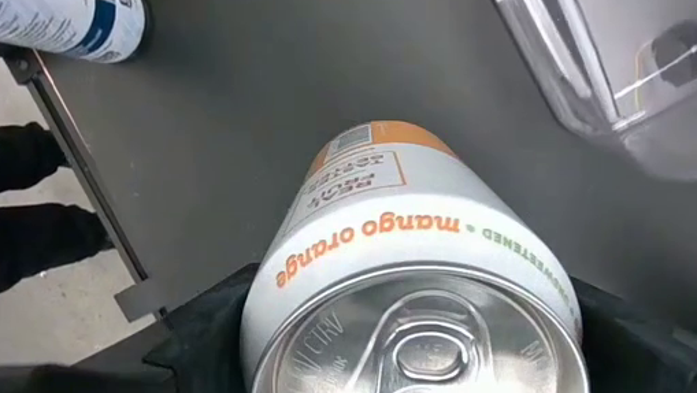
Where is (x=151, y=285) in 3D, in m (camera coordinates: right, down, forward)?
(-0.154, 0.070, 0.348)

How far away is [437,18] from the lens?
0.275 m

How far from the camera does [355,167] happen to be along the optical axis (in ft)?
0.371

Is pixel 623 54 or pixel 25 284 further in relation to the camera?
pixel 25 284

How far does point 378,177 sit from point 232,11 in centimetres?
24.8

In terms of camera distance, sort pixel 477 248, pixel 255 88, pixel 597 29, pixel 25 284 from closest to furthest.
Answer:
1. pixel 477 248
2. pixel 597 29
3. pixel 255 88
4. pixel 25 284

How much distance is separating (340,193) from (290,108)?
21.9cm

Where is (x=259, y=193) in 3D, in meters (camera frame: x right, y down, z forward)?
(-0.064, -0.002, 0.320)

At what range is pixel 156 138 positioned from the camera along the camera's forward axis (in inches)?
12.88

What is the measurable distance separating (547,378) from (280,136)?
0.252 meters

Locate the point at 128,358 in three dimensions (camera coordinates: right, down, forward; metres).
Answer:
(-0.030, 0.022, 0.061)

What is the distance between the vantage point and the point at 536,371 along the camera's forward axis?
88mm

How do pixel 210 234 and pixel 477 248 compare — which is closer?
pixel 477 248

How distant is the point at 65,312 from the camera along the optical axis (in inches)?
56.54

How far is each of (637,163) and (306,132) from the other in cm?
21.3

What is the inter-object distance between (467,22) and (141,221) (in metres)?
0.272

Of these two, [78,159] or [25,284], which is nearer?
[78,159]

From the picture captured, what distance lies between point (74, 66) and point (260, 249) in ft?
0.622

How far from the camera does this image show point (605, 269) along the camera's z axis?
28.0 cm

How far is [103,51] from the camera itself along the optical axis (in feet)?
0.935

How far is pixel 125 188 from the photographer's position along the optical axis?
33.8cm

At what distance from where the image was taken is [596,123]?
0.269 m

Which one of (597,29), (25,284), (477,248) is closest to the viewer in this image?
(477,248)
